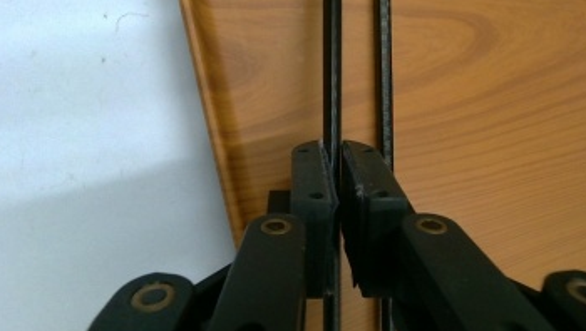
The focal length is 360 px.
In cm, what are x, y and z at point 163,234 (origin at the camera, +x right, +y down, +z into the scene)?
(-3.7, 2.0, 10.6)

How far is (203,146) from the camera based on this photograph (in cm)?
11.2

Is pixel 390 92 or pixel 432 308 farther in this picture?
pixel 390 92

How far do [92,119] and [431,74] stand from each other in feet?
0.358

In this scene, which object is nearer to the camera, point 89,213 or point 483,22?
point 89,213

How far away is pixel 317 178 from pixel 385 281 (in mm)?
28

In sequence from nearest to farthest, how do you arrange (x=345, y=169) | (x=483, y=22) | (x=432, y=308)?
(x=432, y=308), (x=345, y=169), (x=483, y=22)

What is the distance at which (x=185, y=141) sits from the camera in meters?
0.110

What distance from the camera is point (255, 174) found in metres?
0.107

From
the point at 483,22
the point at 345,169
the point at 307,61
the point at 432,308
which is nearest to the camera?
the point at 432,308

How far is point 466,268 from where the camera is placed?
59mm

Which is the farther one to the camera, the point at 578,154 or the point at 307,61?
the point at 578,154

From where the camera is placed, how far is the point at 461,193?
0.126 metres

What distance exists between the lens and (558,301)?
55 mm

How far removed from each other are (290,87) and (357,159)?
3.5cm

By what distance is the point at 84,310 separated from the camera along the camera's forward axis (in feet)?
0.322

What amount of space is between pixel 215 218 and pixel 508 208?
10.7cm

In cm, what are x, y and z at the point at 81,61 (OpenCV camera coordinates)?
(-5.9, -2.9, 10.4)

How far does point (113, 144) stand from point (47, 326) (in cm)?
5.0

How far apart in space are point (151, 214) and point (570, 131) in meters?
0.165

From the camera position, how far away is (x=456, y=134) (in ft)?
0.420

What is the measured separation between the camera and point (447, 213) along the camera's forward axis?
12.4 centimetres

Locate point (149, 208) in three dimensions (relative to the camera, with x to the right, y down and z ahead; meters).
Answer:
(-0.041, 0.012, 0.106)
